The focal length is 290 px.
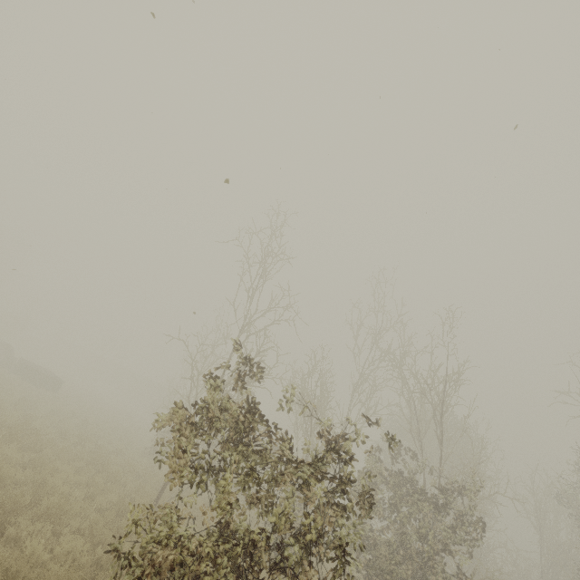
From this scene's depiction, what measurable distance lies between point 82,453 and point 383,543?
12173 millimetres

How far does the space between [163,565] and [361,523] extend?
2868mm

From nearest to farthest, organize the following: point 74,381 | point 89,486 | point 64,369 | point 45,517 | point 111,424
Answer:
point 45,517, point 89,486, point 111,424, point 74,381, point 64,369

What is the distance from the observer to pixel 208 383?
473 centimetres

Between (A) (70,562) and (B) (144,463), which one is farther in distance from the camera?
(B) (144,463)

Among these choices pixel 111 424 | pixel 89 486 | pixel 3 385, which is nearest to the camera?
pixel 89 486

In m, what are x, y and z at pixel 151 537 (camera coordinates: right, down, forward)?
(-1.86, 3.34, 3.91)

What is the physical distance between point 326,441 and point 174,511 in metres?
2.75

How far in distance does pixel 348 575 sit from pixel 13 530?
22.6 ft

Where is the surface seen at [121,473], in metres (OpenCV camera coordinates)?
(-7.17, 7.83, 12.37)

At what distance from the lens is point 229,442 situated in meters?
5.26

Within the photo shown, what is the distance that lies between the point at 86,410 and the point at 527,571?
33162 mm

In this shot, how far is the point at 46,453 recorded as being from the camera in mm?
10195

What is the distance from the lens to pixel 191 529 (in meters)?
10.0

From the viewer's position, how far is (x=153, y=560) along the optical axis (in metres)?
3.60

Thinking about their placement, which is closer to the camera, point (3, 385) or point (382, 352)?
point (382, 352)

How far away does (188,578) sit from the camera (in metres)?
4.22

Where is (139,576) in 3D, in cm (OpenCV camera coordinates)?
(-190, 361, 365)

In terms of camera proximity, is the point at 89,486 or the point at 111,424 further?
the point at 111,424

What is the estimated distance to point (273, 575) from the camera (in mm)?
4520
